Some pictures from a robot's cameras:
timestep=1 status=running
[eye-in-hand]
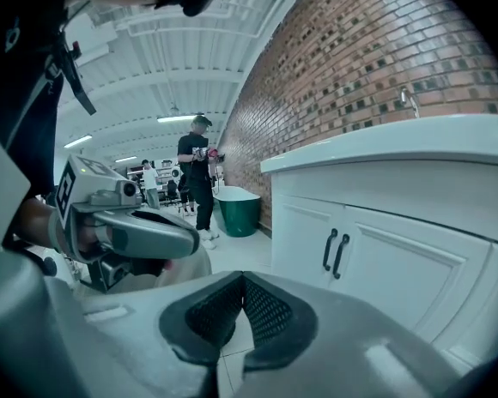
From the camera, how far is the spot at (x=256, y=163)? around 187 cm
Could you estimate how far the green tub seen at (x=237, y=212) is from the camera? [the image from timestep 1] around 164 cm
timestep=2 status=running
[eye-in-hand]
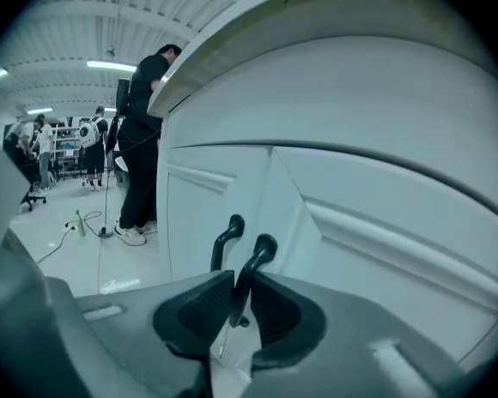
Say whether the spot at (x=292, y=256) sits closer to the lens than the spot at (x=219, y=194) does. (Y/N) Y
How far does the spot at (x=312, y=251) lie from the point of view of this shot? around 8 cm
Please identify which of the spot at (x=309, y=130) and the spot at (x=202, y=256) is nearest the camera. the spot at (x=309, y=130)
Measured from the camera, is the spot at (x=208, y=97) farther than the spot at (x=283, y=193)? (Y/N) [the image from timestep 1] Y
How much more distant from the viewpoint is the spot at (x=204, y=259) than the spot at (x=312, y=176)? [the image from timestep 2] around 8 cm
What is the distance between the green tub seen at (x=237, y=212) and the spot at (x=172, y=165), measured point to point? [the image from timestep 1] around 485 cm
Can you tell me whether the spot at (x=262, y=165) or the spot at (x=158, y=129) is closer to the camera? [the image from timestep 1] the spot at (x=262, y=165)
